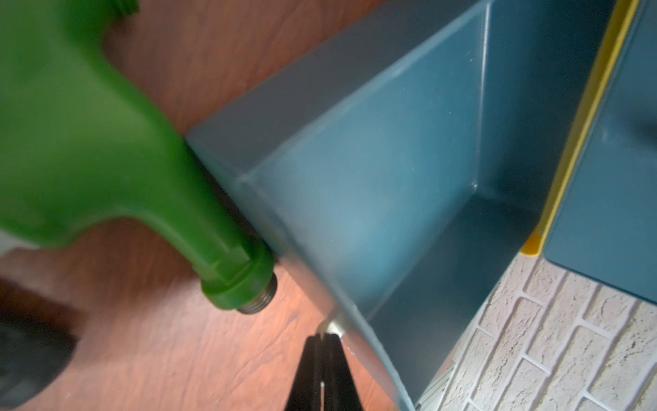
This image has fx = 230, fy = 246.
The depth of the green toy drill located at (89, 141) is 55 mm.
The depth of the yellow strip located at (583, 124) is 107 mm.
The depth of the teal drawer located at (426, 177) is 146 mm.
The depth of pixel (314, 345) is 83 mm.
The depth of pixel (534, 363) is 482 mm.
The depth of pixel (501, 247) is 172 mm.
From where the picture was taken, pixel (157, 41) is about 66 mm away.
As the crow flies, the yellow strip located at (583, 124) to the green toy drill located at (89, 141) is 185 mm.
